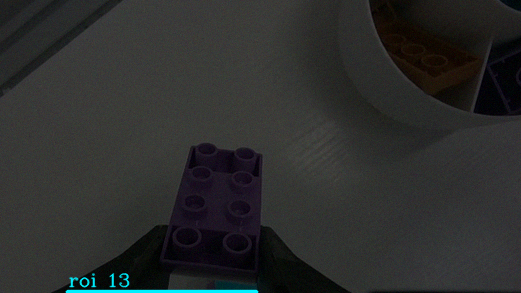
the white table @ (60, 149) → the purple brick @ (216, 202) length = 0.225 m.
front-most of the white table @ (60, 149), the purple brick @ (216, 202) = The purple brick.
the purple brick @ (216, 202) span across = 0.031 m.
